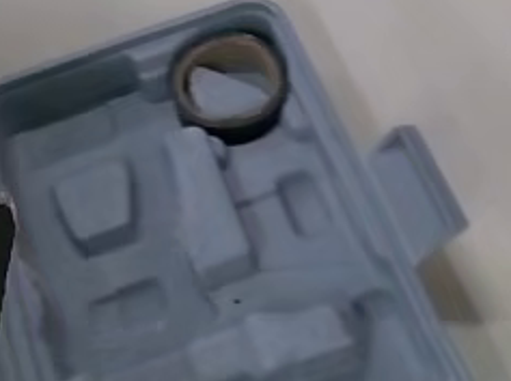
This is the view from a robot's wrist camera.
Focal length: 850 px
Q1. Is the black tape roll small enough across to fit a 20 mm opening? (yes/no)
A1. No.

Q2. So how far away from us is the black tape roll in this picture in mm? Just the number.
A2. 316

